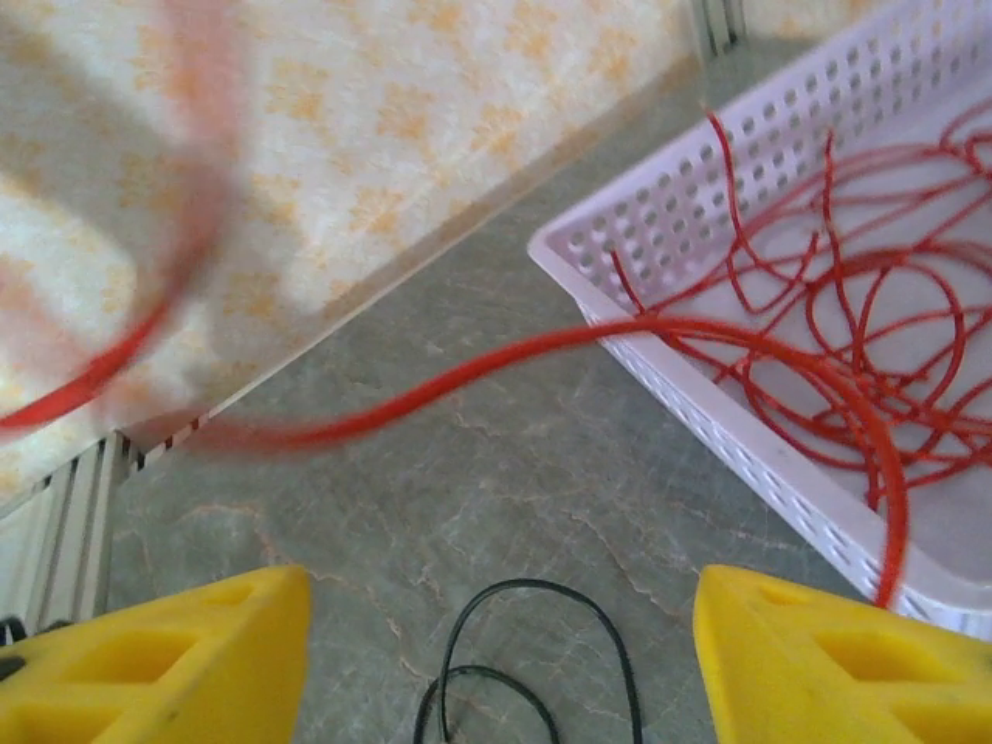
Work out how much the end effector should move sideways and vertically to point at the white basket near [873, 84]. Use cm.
Right: 22.0 centimeters and up: 6.8 centimeters
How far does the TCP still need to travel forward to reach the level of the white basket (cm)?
Approx. 32.5 centimeters
